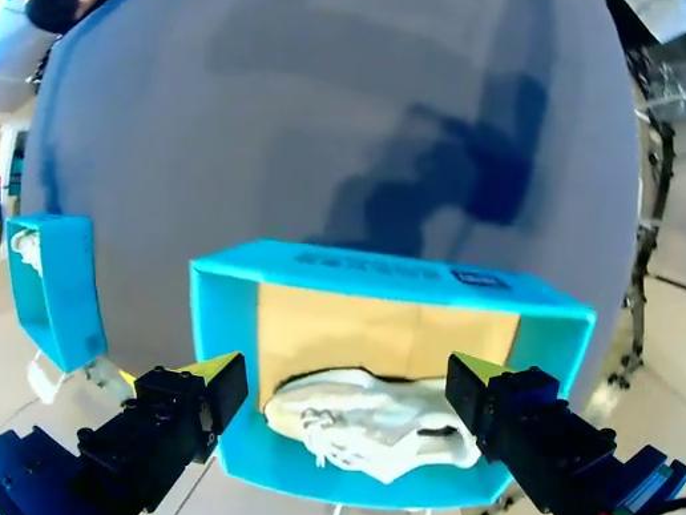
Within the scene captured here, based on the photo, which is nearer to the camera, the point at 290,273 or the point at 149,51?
the point at 290,273

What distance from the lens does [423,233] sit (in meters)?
0.324

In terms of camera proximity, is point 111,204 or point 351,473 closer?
point 351,473

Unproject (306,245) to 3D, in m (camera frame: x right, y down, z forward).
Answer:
(-0.044, -0.014, 0.336)

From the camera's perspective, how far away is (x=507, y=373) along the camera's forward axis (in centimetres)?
7.9

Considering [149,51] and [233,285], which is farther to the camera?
[149,51]

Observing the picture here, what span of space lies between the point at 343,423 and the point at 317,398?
0.161ft

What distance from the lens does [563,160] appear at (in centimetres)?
27.9

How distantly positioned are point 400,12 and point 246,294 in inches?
17.02

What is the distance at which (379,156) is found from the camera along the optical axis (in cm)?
31.5

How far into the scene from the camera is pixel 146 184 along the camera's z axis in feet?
1.191

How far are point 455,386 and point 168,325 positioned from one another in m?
0.461

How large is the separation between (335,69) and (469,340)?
1.288 feet

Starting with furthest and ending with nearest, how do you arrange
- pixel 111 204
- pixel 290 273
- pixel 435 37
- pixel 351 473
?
pixel 111 204 > pixel 351 473 > pixel 435 37 > pixel 290 273

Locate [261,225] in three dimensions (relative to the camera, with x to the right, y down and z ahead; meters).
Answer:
(-0.105, -0.040, 0.348)

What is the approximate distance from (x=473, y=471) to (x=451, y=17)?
659 millimetres

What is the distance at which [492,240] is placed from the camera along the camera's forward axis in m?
0.313

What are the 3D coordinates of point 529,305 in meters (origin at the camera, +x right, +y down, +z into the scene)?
(0.149, 0.039, 0.187)

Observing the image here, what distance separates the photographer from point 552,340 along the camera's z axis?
23.9 cm

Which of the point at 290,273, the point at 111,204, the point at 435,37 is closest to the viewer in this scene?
the point at 290,273

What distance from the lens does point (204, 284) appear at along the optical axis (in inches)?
9.03

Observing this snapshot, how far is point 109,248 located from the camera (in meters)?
0.398

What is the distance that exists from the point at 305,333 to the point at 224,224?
0.182 meters
